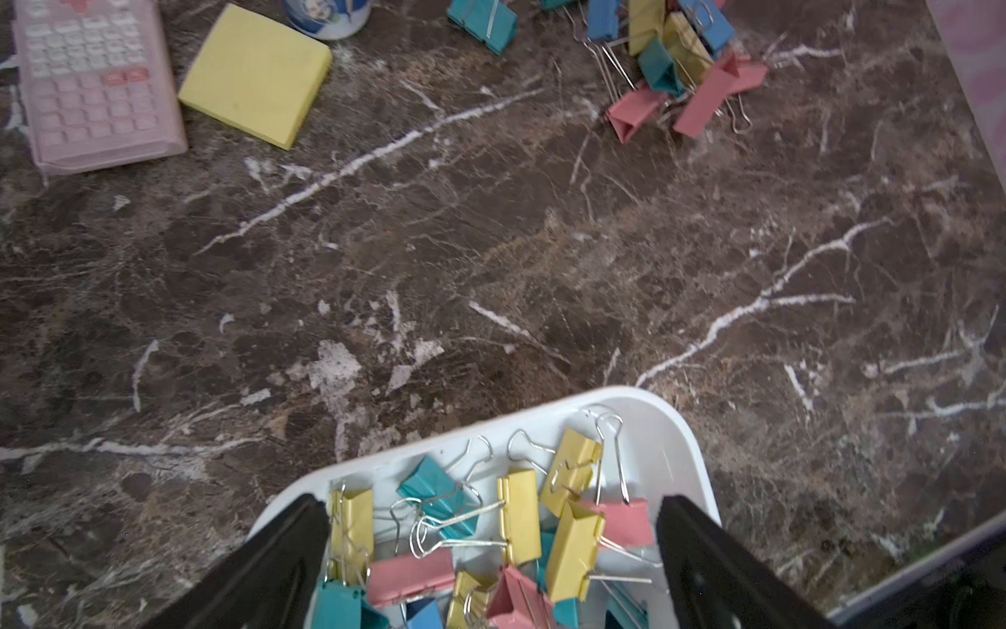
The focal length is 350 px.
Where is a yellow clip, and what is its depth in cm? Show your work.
Pixel: (581, 525)
Edges: (552, 549), (595, 561)
Span in the image = √((595 − 552)² + (561 − 549)²) = 45 px
Physical span ≈ 2.9 cm
Distance = focal length × physical span / span in the image = 350 × 2.9 / 45 = 22.6 cm
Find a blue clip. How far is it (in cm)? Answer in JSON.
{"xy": [487, 24], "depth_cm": 27.1}
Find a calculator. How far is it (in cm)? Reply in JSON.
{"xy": [102, 110], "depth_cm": 22.2}
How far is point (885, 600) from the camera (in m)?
0.273
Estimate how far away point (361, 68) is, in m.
0.266
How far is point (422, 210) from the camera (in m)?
0.259
